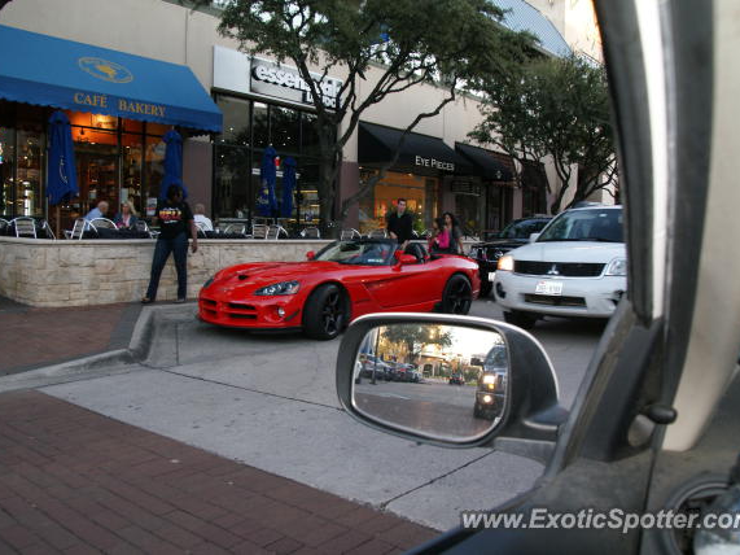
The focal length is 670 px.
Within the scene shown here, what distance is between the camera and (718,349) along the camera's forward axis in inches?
44.0

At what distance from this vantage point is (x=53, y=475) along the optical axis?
387 centimetres

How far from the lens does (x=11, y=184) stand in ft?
46.3

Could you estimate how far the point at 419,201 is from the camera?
80.3 ft

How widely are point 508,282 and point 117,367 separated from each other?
4648 mm

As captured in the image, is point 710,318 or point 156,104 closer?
point 710,318

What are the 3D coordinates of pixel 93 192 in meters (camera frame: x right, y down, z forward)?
(-6.52, -2.00, 15.64)

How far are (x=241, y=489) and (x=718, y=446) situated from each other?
3.00 meters

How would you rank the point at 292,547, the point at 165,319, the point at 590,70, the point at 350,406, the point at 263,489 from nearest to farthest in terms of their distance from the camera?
the point at 350,406 → the point at 292,547 → the point at 263,489 → the point at 165,319 → the point at 590,70

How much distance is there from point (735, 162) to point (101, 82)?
14288 millimetres

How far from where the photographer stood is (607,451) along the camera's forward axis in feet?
3.85

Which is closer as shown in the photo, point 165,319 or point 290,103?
point 165,319

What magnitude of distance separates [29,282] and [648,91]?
991 centimetres

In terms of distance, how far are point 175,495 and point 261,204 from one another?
13655 millimetres

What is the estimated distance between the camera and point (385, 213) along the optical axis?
22996 millimetres

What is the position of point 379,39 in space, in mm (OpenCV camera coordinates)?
(197, -5220, 14646)

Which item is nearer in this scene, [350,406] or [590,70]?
[350,406]

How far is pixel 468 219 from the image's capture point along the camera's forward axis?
2702 centimetres

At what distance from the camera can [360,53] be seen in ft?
47.5

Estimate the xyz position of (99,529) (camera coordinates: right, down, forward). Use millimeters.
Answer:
(-1307, 1216, 3197)

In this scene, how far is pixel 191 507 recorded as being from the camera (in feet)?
11.4

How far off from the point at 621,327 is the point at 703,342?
0.54ft

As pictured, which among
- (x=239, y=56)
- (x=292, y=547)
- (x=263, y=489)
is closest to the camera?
(x=292, y=547)
